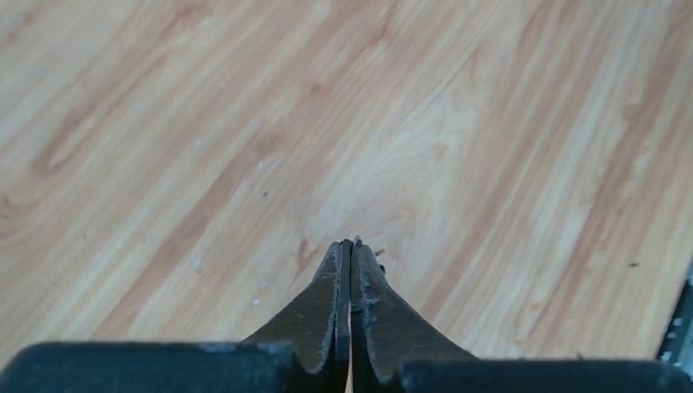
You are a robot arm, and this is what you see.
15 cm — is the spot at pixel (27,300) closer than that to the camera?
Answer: no
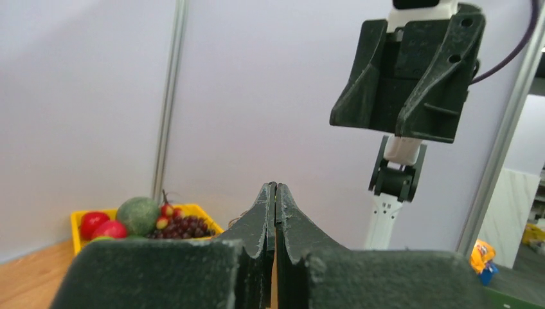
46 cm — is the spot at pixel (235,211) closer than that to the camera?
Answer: no
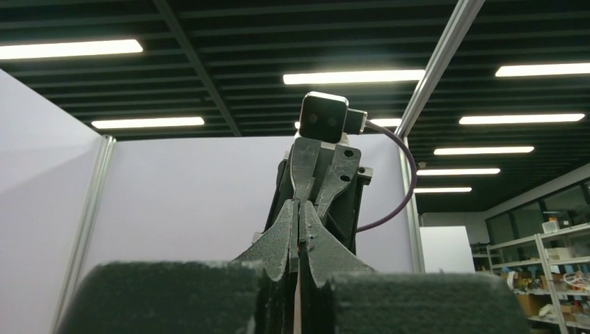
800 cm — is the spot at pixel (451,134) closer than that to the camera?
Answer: yes
